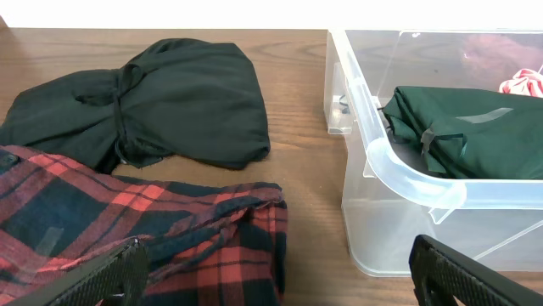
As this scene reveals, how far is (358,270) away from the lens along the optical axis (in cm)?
22.2

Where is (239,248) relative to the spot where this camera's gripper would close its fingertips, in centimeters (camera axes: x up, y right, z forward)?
(-3.4, -2.3, 10.0)

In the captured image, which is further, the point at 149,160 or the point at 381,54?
the point at 381,54

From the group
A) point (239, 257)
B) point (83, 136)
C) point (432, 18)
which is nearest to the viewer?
point (239, 257)

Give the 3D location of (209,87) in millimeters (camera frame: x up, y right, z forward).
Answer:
(73, -72, 306)

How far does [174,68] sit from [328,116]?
198 millimetres

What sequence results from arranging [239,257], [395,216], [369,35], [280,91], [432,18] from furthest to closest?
1. [432,18]
2. [280,91]
3. [369,35]
4. [239,257]
5. [395,216]

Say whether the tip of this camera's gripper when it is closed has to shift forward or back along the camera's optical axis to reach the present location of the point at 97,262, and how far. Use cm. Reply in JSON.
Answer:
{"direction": "back", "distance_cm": 1.9}

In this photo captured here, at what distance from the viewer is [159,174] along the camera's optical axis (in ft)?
0.949

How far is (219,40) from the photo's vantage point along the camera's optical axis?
52.1 centimetres

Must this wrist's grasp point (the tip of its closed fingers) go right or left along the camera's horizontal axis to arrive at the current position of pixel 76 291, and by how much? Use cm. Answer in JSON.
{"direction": "left", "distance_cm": 4.8}

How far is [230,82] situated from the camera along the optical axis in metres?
0.327

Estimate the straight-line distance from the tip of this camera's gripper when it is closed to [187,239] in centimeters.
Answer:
11.5

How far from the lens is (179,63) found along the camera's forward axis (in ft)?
1.152

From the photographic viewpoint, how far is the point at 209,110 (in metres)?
0.296

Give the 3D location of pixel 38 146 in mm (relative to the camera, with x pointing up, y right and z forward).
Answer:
(7, -230, 267)

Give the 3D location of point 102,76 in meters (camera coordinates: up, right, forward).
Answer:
(0.096, -0.213, 0.340)

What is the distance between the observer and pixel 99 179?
233mm

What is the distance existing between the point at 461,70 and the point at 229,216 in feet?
1.133

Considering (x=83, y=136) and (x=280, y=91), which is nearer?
(x=83, y=136)

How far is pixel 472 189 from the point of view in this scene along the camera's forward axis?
0.115m

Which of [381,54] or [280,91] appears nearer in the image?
[381,54]

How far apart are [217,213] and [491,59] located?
379mm

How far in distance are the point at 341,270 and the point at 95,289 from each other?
189mm

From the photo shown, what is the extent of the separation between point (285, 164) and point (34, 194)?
0.715ft

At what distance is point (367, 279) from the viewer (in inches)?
8.55

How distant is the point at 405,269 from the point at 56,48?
632 millimetres
